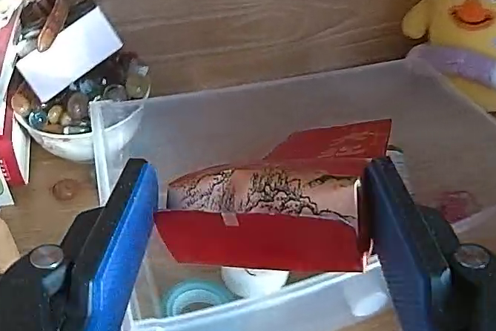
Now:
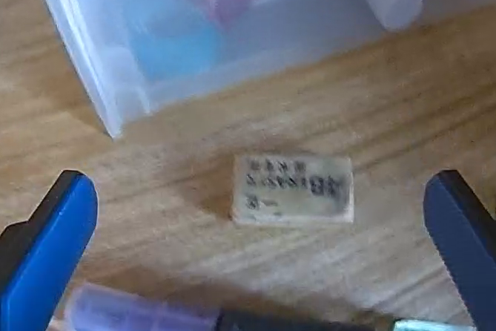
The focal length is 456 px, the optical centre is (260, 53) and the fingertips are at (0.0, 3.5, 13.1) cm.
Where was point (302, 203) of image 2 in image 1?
out of view
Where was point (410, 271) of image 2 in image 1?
out of view
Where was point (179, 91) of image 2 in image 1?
out of view
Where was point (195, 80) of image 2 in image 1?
out of view
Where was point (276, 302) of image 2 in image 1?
out of view
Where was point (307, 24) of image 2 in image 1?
[300, 321]
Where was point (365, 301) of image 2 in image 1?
out of view
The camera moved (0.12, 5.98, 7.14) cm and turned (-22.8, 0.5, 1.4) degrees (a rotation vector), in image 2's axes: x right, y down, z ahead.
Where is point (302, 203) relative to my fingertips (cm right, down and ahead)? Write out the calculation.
Match in image 1: out of view, so can't triangulate
Depth ≈ 14.3 cm
Right of the camera ≈ 1.4 cm
Down from the camera ≈ 4.9 cm
Offset = (right, down, depth) − fingertips = (1.4, 4.9, 14.3) − (0.0, 3.5, 13.1) = (1.4, 1.4, 1.2) cm
Between the fingers? maybe
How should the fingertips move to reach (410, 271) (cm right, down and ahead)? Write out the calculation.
Match in image 1: out of view, so can't triangulate
Depth ≈ 13.7 cm
Right of the camera ≈ 5.1 cm
Down from the camera ≈ 7.5 cm
Offset = (right, down, depth) − fingertips = (5.1, 7.5, 13.7) − (0.0, 3.5, 13.1) = (5.1, 4.0, 0.6) cm
Between the fingers? no
